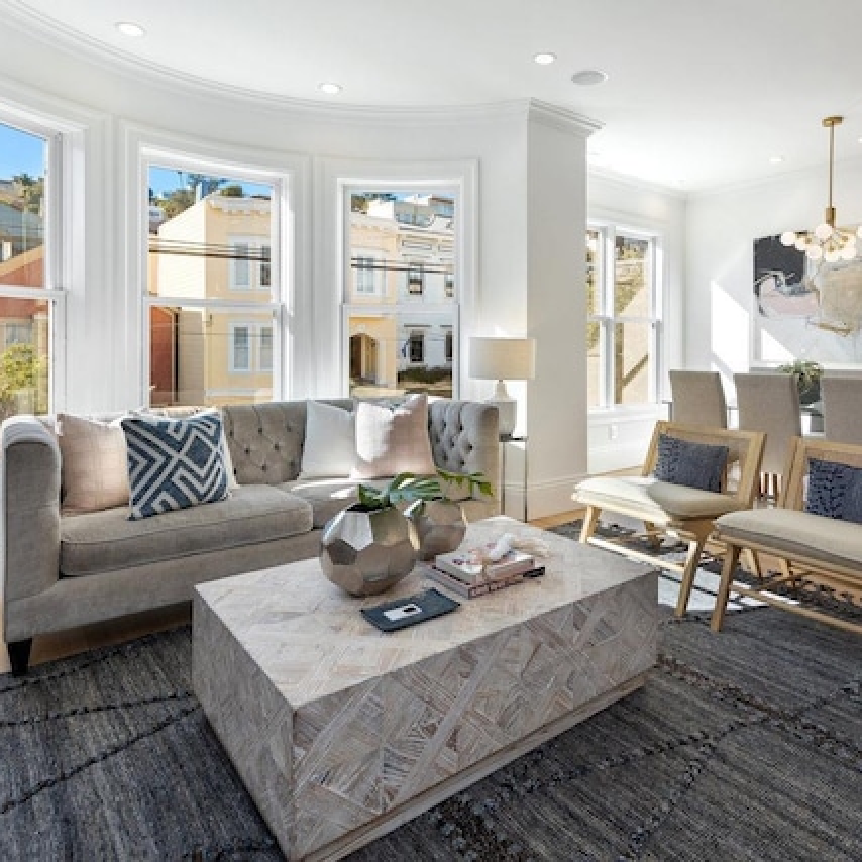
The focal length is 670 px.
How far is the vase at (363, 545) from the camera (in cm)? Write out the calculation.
Endpoints: (319, 551), (418, 551)
Actual size ~ 28.9 cm
Size in pixels = 418 - 319 = 99 px
Depth = focal length * actual size / size in pixels = 670 * 28.9 / 99 = 195.6 cm
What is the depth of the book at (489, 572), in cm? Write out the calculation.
Endpoints: (431, 565), (536, 566)
Actual size ~ 33.1 cm
Size in pixels = sqrt((536 - 431)**2 + (566 - 565)**2) = 105 px
Depth = focal length * actual size / size in pixels = 670 * 33.1 / 105 = 211.2 cm
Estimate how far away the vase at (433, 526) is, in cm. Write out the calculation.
Endpoints: (430, 500), (430, 560)
Actual size ~ 20.7 cm
Size in pixels = 560 - 500 = 60 px
Depth = focal length * actual size / size in pixels = 670 * 20.7 / 60 = 231.2 cm
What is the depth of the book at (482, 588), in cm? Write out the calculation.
Endpoints: (428, 574), (544, 574)
Actual size ~ 35.5 cm
Size in pixels = 544 - 428 = 116 px
Depth = focal length * actual size / size in pixels = 670 * 35.5 / 116 = 205.0 cm
